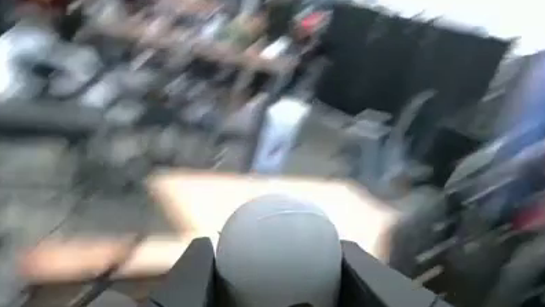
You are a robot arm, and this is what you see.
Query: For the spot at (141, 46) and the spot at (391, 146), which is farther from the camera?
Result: the spot at (391, 146)
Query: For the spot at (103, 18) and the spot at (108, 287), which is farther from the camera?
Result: the spot at (103, 18)
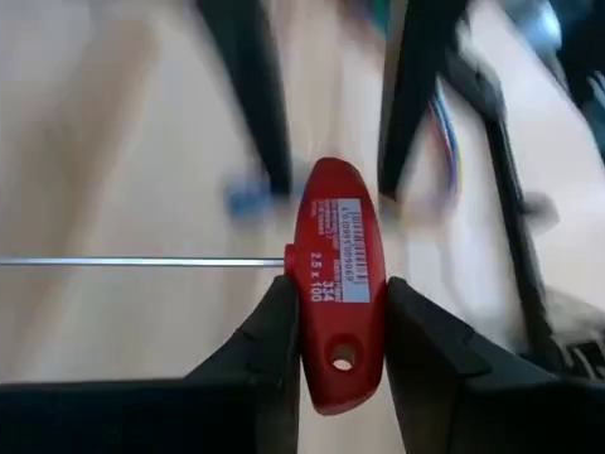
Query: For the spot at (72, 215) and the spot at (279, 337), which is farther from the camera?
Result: the spot at (72, 215)
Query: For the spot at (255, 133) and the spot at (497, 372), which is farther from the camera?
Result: the spot at (255, 133)
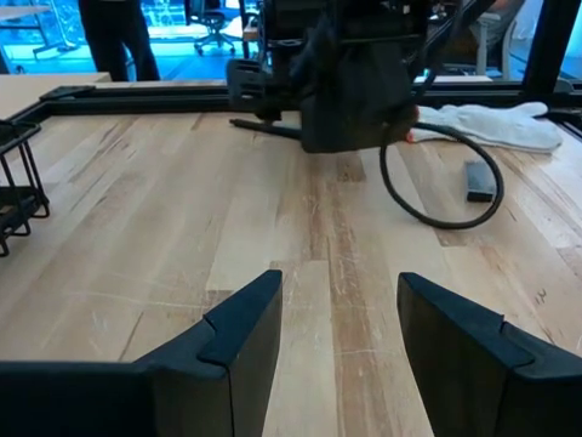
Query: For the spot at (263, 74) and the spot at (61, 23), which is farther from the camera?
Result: the spot at (61, 23)
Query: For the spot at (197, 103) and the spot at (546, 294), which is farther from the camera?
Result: the spot at (197, 103)
